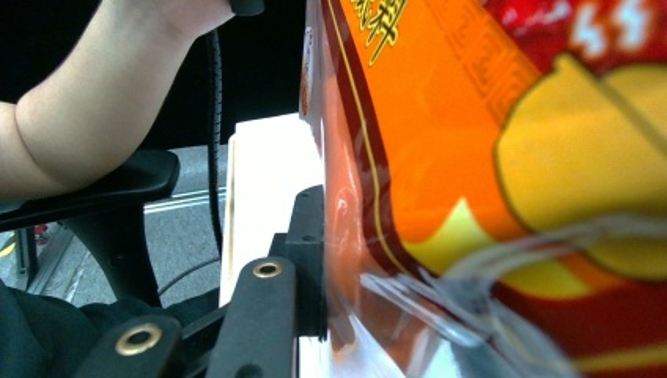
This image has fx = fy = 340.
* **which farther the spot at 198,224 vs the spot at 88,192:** The spot at 198,224.
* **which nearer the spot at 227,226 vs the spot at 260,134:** The spot at 227,226.
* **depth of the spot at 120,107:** 12.2 inches.
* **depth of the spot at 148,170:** 16.3 inches.
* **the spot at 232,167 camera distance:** 17.2 inches.
